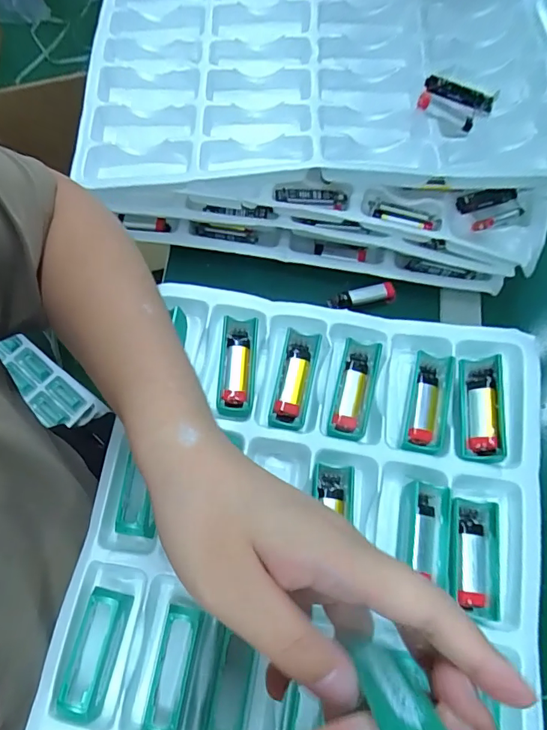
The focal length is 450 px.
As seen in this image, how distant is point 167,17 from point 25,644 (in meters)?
0.67

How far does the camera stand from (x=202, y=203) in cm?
49.8

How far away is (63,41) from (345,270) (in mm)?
2149

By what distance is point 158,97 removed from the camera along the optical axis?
20.70 inches

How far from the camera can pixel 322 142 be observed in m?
0.49

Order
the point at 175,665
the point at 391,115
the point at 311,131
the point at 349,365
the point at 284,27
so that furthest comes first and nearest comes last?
the point at 284,27
the point at 391,115
the point at 311,131
the point at 349,365
the point at 175,665

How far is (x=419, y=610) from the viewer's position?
0.530 ft

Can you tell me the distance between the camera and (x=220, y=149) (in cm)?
47.8

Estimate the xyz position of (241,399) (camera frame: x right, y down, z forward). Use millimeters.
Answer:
(-28, 32, 350)

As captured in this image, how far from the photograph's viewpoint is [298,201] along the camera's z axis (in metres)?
0.50

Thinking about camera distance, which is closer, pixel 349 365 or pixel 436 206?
pixel 349 365

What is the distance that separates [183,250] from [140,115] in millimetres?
142

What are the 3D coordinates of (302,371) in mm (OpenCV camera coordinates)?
(19, 11, 369)

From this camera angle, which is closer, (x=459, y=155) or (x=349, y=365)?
(x=349, y=365)

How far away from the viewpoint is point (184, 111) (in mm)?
508

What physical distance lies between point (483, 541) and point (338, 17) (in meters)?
0.57

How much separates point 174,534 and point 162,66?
54.1cm

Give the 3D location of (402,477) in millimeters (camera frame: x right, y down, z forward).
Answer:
(94, 91, 353)

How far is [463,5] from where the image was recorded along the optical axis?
2.068ft

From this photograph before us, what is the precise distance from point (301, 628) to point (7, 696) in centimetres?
26.3

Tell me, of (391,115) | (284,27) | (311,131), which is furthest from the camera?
(284,27)

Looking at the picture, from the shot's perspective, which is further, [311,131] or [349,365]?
[311,131]

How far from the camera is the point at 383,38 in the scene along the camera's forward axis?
600mm
